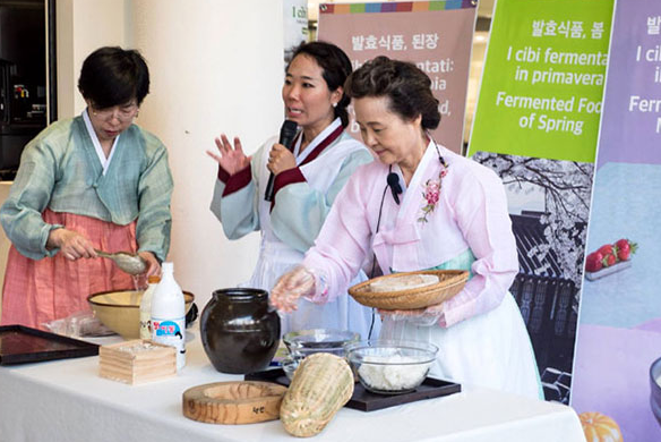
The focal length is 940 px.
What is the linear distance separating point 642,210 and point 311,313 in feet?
4.24

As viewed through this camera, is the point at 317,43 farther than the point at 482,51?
No

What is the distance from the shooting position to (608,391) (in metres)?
3.36

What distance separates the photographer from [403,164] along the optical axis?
8.01 ft

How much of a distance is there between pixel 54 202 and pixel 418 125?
1.24 metres

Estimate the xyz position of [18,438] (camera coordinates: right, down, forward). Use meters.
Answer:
(-0.70, 0.49, 2.12)

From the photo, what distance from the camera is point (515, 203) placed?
3.57 meters

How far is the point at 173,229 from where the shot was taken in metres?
3.86

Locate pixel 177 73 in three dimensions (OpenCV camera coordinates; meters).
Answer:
(-0.61, -0.59, 3.77)

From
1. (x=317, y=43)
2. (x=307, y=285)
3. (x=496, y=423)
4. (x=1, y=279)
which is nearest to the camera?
(x=496, y=423)

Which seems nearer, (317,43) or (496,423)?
(496,423)

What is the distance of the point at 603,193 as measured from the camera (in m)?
3.38

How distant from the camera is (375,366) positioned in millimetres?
1845

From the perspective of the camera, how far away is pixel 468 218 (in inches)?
90.8

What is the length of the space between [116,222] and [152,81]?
3.29 ft

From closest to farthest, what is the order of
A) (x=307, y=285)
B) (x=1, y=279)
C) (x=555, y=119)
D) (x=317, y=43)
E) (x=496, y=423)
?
(x=496, y=423) < (x=307, y=285) < (x=317, y=43) < (x=555, y=119) < (x=1, y=279)

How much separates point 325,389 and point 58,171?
157 centimetres

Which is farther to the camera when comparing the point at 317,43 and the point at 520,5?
the point at 520,5

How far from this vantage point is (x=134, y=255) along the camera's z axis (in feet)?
8.86

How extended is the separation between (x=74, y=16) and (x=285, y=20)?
985 mm

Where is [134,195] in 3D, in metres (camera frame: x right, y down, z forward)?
(-0.63, -0.08, 3.04)

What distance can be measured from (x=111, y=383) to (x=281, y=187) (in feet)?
2.91

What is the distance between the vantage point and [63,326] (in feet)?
8.34
